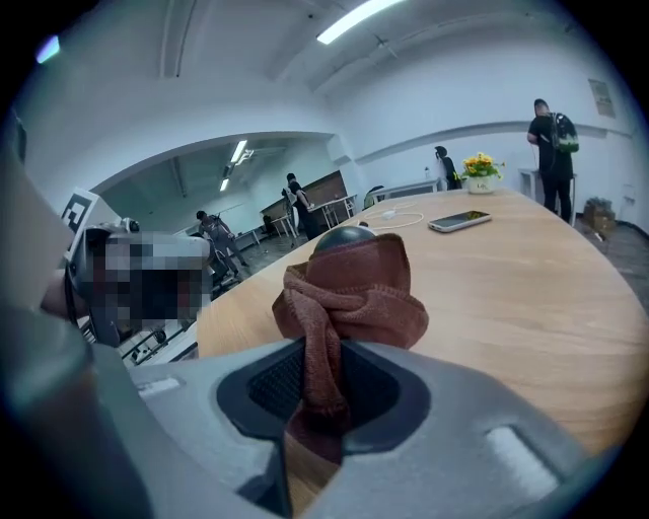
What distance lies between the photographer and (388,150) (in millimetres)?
2414

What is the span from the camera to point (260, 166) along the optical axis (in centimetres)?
490.9

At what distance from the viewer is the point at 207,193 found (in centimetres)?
473.4

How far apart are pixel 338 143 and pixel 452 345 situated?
3581 mm

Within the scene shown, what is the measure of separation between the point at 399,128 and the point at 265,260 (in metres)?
3.96

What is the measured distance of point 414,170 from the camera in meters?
2.35

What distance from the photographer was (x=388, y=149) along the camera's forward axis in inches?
94.69

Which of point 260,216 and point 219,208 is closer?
point 219,208

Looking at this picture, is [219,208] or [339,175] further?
[219,208]

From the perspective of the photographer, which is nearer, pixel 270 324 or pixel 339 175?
pixel 270 324

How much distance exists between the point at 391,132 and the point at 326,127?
1229 mm

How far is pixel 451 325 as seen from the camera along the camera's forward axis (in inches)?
4.66

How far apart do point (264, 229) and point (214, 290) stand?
403.0 centimetres

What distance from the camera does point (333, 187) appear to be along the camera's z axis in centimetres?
365.6

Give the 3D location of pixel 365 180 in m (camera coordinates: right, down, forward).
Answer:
(0.848, -1.745, 3.069)

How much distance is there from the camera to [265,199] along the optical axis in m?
5.54

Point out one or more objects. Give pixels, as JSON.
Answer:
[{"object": "cloth", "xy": [349, 295]}]

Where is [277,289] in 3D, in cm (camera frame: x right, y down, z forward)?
(-10.6, 6.1, 31.8)
